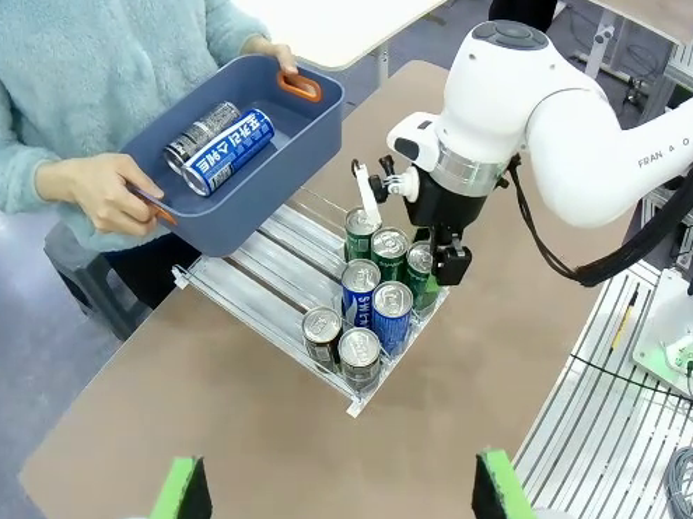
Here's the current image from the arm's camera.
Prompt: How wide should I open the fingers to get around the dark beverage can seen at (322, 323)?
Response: About 44 mm.

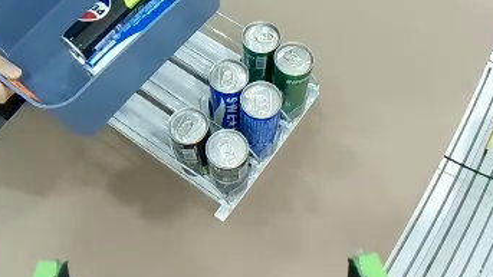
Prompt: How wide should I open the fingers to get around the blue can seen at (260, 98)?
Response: About 48 mm.

